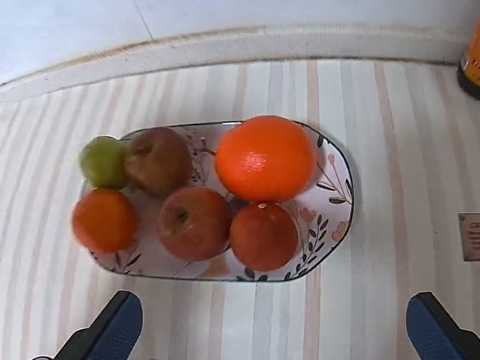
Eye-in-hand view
**Question:** Which is the smaller physical object here, the green apple at pixel (105, 160) or the largest?
**Answer:** The green apple.

**Question:** Is the red apple at pixel (194, 223) narrow enough to fit between fingers with a 3 centimetres opening?
**Answer:** No.

**Question:** Pretend the robot grabs the green apple at pixel (105, 160) and brings it to the red apple at pixel (194, 223). Does the gripper carry it left or right in the frame?
**Answer:** Right.

**Question:** To bring the oval patterned plate at pixel (338, 207) to the brownish apple at pixel (159, 160), is the motion to the right or to the left in the image?
**Answer:** Left.

**Question:** Compared with the oval patterned plate at pixel (338, 207), is the largest further right or left in the photo?
**Answer:** Left.

**Question:** Tell me if the red apple at pixel (194, 223) is up or down from the largest in this photo.
**Answer:** Down.

**Question:** Using the red apple at pixel (194, 223) as the anchor, which vertical direction in the image is the brownish apple at pixel (159, 160)? Answer up or down.
**Answer:** Up.

